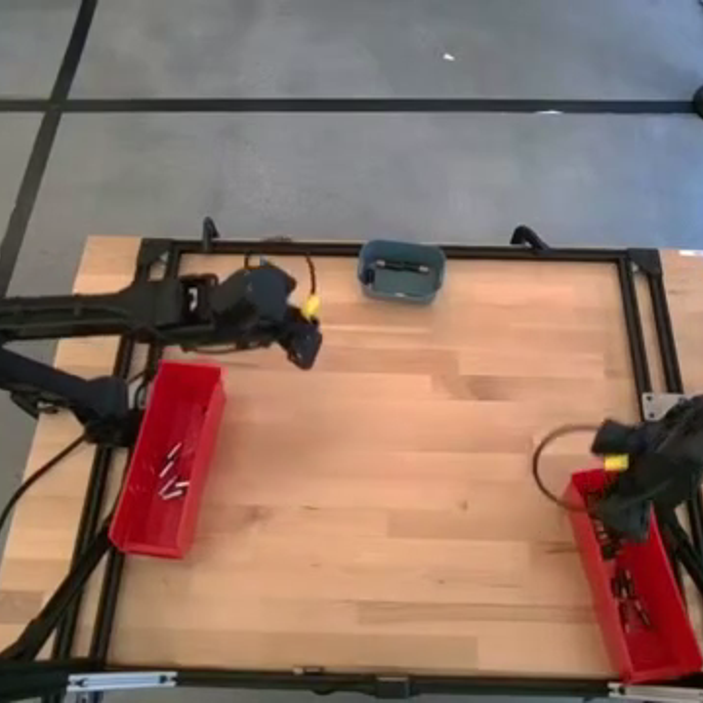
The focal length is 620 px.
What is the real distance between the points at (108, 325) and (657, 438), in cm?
66.5
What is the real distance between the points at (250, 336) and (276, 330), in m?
0.04
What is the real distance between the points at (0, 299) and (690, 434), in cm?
77.2
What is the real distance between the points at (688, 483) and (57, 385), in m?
0.79
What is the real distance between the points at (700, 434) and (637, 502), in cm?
12.6
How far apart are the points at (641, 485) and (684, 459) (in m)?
0.13
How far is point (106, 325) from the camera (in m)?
0.70
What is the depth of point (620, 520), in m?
0.72
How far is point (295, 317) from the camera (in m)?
0.87
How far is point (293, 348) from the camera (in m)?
0.83
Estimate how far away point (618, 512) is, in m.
0.72
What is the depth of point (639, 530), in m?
0.72
